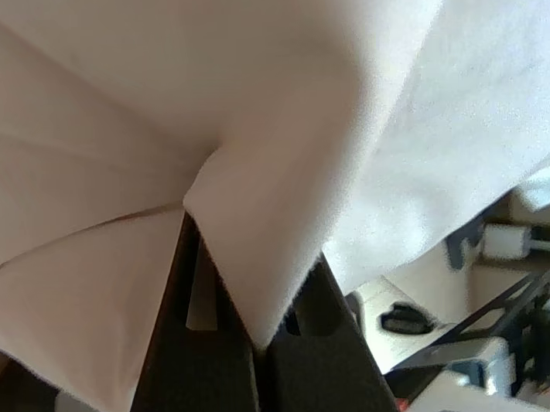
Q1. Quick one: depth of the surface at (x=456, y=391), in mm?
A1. roughly 490 millimetres

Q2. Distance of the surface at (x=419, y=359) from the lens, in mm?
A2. roughly 566 millimetres

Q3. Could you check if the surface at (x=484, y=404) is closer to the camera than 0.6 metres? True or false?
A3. true

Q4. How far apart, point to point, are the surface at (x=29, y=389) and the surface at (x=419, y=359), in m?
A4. roughly 0.410 metres

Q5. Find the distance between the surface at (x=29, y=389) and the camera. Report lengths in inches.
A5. roughly 19.3 inches

